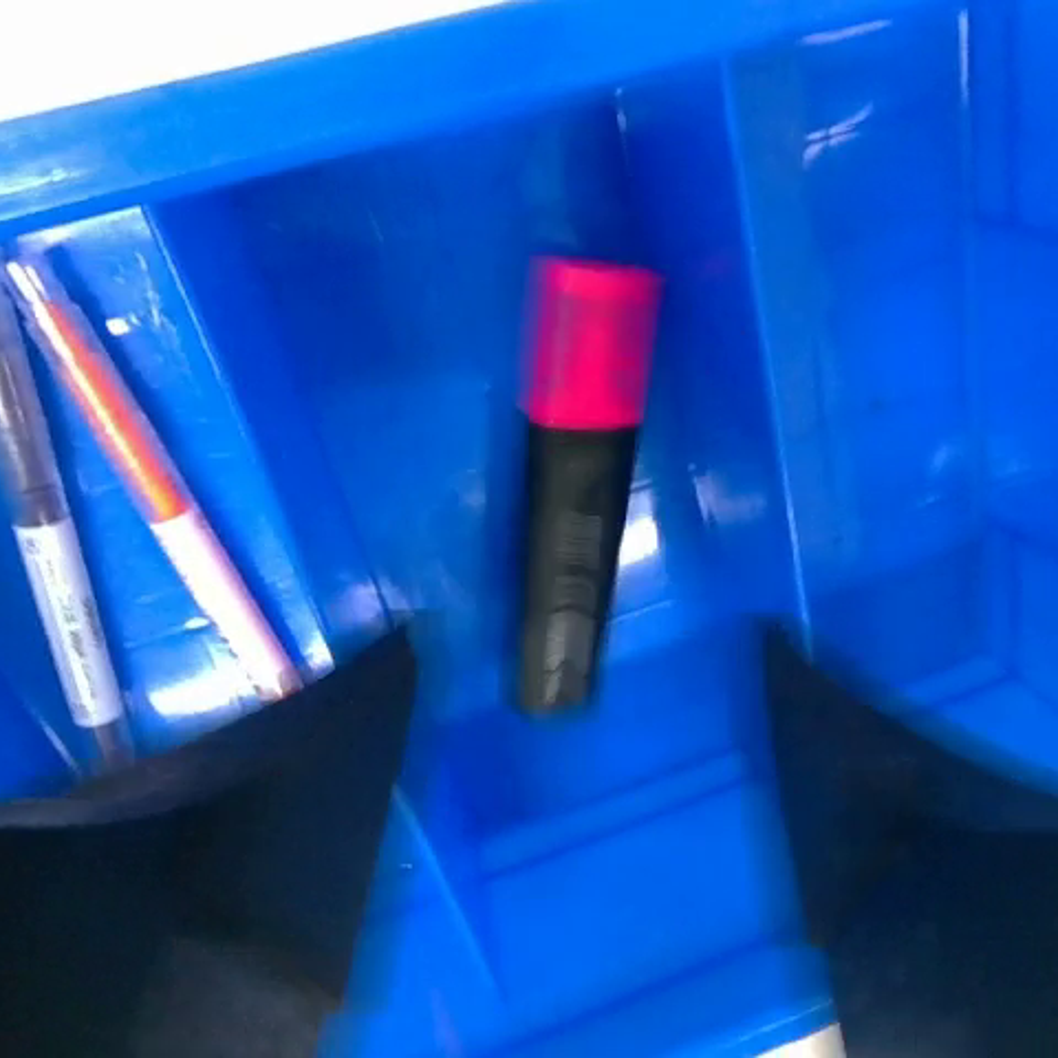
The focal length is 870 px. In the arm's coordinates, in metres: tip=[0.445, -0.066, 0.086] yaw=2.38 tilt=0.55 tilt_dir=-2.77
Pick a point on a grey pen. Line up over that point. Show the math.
Grey pen: pixel (14, 419)
Spot straight below the gripper: (540, 534)
Error right in the image ≈ -0.099 m
Error up in the image ≈ 0.031 m
Image right, in the arm's axes = (cos(yaw), sin(yaw)) = (cos(2.38), sin(2.38)) = (-0.724, 0.690)
Image up, in the arm's axes = (-sin(yaw), cos(yaw)) = (-0.690, -0.724)
Move = error right × image right + error up × image up = -0.099 × (-0.724, 0.690) + 0.031 × (-0.690, -0.724) = (0.050, -0.091) m
New position = tip + move = (0.445, -0.066) + (0.050, -0.091) = (0.495, -0.157) m
Distance to move = √(0.050² + (-0.091)²) = 0.104 m
Lined up already (within 0.02 m)? 0.104 ≥ 0.02, so no
